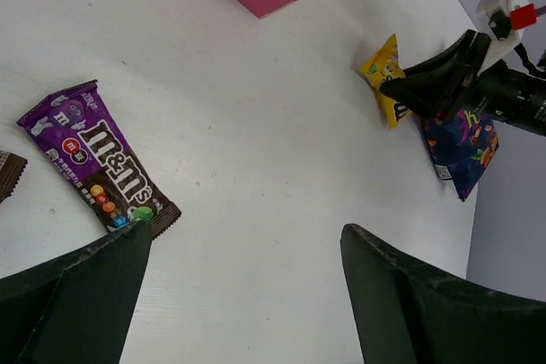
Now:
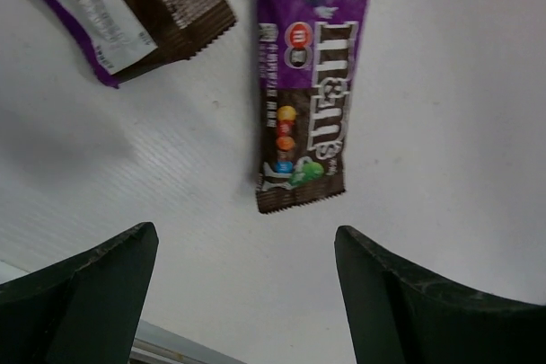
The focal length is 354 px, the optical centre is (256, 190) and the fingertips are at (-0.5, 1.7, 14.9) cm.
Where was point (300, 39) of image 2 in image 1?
[73, 147]
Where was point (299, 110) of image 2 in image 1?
[103, 183]
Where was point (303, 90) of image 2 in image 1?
[98, 171]
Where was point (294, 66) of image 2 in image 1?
[81, 162]
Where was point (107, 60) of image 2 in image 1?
out of view
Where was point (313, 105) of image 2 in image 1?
[110, 176]
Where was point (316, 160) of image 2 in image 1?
[140, 205]
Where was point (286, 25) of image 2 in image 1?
[60, 145]
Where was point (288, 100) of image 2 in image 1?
[92, 182]
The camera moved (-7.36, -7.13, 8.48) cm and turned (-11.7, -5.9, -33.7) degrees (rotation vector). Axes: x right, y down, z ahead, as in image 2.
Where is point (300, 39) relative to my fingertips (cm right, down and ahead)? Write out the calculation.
Match in image 1: (73, 147)
Lens distortion: small
Without the rotation = (73, 147) rotated by (11.7, 5.9, 33.7) degrees = (180, -11)
Shift in x = 180 - 300 = -120 px
Pixels from centre = 180 - 256 = -76 px
Depth = (focal length · move right - pixels from centre · move ahead) / shift = (354 · (-7.36) - (-76) · 8.48) / (-120) = (-2605.44 - (-644.48)) / (-120) = -1960.96 / (-120) = 16.3 cm
Right of the camera = (x - centre x) · depth / focal length = (300 - 256) · 16.3 / 354 = 2.0 cm
Down from the camera = (y - centre y) · depth / focal length = (39 - 190) · 16.3 / 354 = -7.0 cm
Offset = (right, down, depth) - fingertips = (2.0, -7.0, 16.3) - (-0.5, 1.7, 14.9) = (2.5, -8.7, 1.4) cm
Would the fingertips close on that exact spot? no
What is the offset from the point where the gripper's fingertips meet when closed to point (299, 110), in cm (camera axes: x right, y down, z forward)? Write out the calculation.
Match in image 1: (103, 183)
Lens distortion: small
Without the rotation = (103, 183) rotated by (11.7, 5.9, 33.7) degrees = (187, 39)
Shift in x = 187 - 299 = -112 px
Pixels from centre = 187 - 256 = -69 px
Depth = (focal length · move right - pixels from centre · move ahead) / shift = (354 · (-7.36) - (-69) · 8.48) / (-112) = (-2605.44 - (-585.12)) / (-112) = -2020.32 / (-112) = 18.0 cm
Right of the camera = (x - centre x) · depth / focal length = (299 - 256) · 18.0 / 354 = 2.2 cm
Down from the camera = (y - centre y) · depth / focal length = (110 - 190) · 18.0 / 354 = -4.1 cm
Offset = (right, down, depth) - fingertips = (2.2, -4.1, 18.0) - (-0.5, 1.7, 14.9) = (2.7, -5.8, 3.1) cm
Would the fingertips close on that exact spot? no
